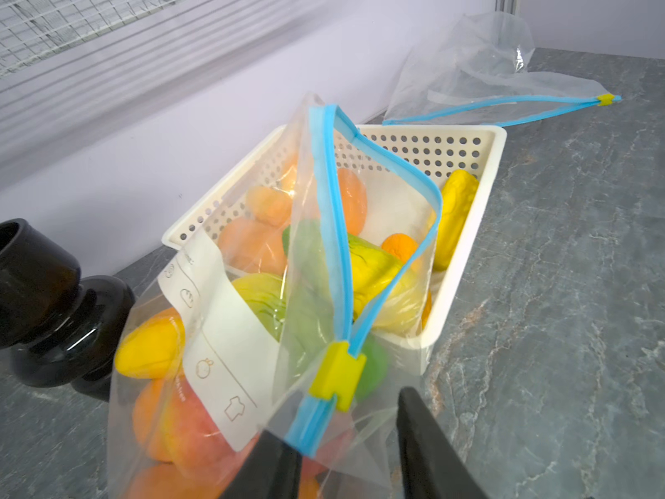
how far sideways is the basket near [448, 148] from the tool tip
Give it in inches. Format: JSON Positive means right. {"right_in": 5.0}
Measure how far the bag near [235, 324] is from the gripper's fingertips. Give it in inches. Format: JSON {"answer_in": 3.5}
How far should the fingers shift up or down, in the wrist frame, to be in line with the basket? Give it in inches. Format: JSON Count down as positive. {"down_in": -1.3}
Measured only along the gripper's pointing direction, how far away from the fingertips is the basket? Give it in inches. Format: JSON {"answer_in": 11.8}
